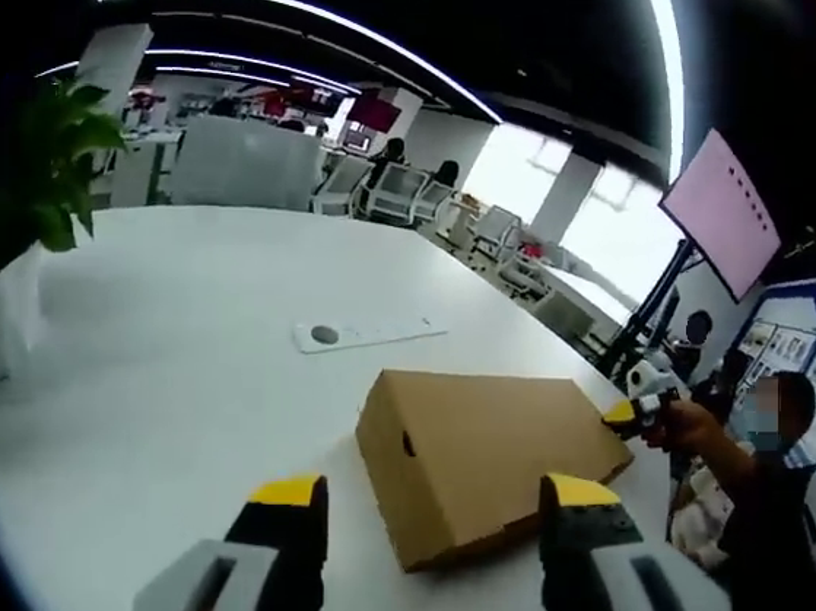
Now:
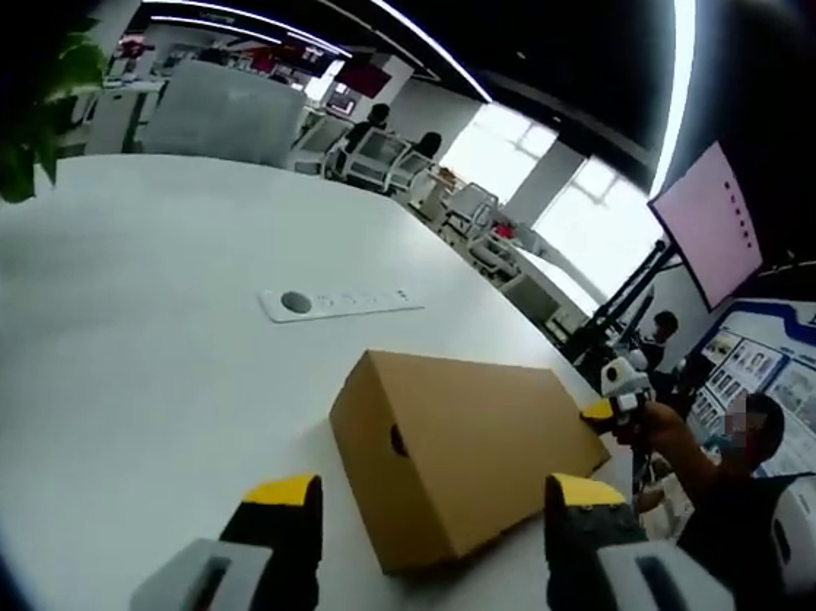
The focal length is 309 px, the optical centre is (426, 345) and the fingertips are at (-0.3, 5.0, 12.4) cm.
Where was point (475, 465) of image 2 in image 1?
[485, 470]
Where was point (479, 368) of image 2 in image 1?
[496, 381]
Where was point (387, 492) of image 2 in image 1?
[404, 498]
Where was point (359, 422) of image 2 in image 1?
[378, 435]
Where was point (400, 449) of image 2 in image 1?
[413, 458]
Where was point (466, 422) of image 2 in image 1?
[477, 430]
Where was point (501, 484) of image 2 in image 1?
[511, 487]
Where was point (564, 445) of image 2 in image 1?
[584, 450]
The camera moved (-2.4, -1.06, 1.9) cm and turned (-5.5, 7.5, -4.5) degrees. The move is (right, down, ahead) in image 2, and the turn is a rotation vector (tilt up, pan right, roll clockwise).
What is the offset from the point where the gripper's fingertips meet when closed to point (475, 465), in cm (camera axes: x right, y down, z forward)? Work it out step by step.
Match in image 1: (485, 470)
Lens distortion: small
Corrected for the turn = (485, 470) rotated by (5.5, -7.5, 4.5) degrees = (434, 438)
Disparity in x = 434 - 475 = -41 px
Pixels from centre = 434 - 426 = 8 px
Depth = (focal length * move right - pixels from centre * move ahead) / disparity = (309 * (-2.4) - 8 * 1.9) / (-41) = (-741.6 - 15.2) / (-41) = -756.8 / (-41) = 18.5 cm
Right of the camera ≈ 3.1 cm
Down from the camera ≈ 7.7 cm
Offset = (right, down, depth) - fingertips = (3.1, 7.7, 18.5) - (-0.3, 5.0, 12.4) = (3.4, 2.7, 6.1) cm
Between the fingers? no
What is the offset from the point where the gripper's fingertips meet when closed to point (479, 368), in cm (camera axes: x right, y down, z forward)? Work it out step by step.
Match in image 1: (496, 381)
Lens distortion: small
Corrected for the turn = (496, 381) rotated by (5.5, -7.5, 4.5) degrees = (452, 354)
Disparity in x = 452 - 479 = -27 px
Pixels from centre = 452 - 426 = 26 px
Depth = (focal length * move right - pixels from centre * move ahead) / disparity = (309 * (-2.4) - 26 * 1.9) / (-27) = (-741.6 - 49.4) / (-27) = -791 / (-27) = 29.3 cm
Right of the camera = (x - centre x) * depth / focal length = (479 - 426) * 29.3 / 309 = 5.0 cm
Down from the camera = (y - centre y) * depth / focal length = (368 - 345) * 29.3 / 309 = 2.2 cm
Offset = (right, down, depth) - fingertips = (5.0, 2.2, 29.3) - (-0.3, 5.0, 12.4) = (5.3, -2.8, 16.9) cm
Between the fingers? no
